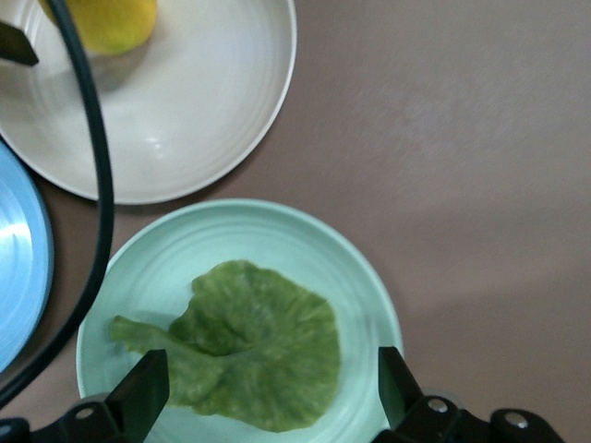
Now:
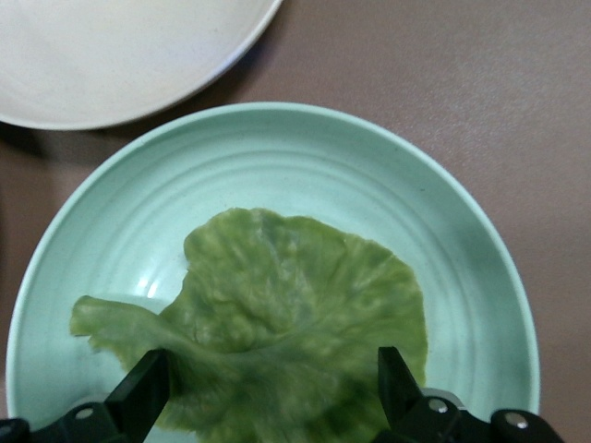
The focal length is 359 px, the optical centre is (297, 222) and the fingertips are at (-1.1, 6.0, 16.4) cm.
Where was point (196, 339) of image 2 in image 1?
[195, 341]
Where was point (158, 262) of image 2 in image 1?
[172, 288]
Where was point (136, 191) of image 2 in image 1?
[160, 243]
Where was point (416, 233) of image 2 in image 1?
[344, 287]
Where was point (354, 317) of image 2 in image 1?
[296, 339]
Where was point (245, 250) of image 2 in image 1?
[232, 289]
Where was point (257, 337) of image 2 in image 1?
[235, 343]
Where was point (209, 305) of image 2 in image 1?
[205, 321]
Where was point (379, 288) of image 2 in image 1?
[314, 323]
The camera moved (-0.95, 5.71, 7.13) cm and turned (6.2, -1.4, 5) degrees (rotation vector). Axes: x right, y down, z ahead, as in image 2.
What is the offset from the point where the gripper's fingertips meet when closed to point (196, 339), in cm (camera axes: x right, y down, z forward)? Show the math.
Match in image 1: (195, 341)
Lens distortion: small
Without the rotation = (195, 341) rotated by (-6.2, 1.4, -5) degrees = (213, 393)
Shift in y = 393 - 339 = 54 px
Pixels from centre = 393 - 222 = 171 px
Depth = (focal length · move down - pixels from centre · move ahead) / shift = (359 · 5.71 - 171 · 7.13) / 54 = (2049.89 - 1219.23) / 54 = 830.66 / 54 = 15.4 cm
Right of the camera = (x - centre x) · depth / focal length = (196 - 297) · 15.4 / 359 = -4.3 cm
Down from the camera = (y - centre y) · depth / focal length = (339 - 222) · 15.4 / 359 = 5.0 cm
Offset = (right, down, depth) - fingertips = (-4.3, 5.0, 15.4) - (-1.1, 6.0, 16.4) = (-3.2, -1.0, -1.0) cm
Would closing now pinch that exact spot? maybe
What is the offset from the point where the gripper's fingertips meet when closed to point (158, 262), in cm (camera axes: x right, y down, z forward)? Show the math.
Match in image 1: (172, 288)
Lens distortion: small
Without the rotation = (172, 288) rotated by (-6.2, 1.4, -5) degrees = (186, 339)
Shift in y = 339 - 262 = 77 px
Pixels from centre = 339 - 222 = 117 px
Depth = (focal length · move down - pixels from centre · move ahead) / shift = (359 · 5.71 - 117 · 7.13) / 77 = (2049.89 - 834.21) / 77 = 1215.68 / 77 = 15.8 cm
Right of the camera = (x - centre x) · depth / focal length = (158 - 297) · 15.8 / 359 = -6.1 cm
Down from the camera = (y - centre y) · depth / focal length = (262 - 222) · 15.8 / 359 = 1.8 cm
Offset = (right, down, depth) - fingertips = (-6.1, 1.8, 15.8) - (-1.1, 6.0, 16.4) = (-5.0, -4.2, -0.6) cm
Would closing now pinch that exact spot? no
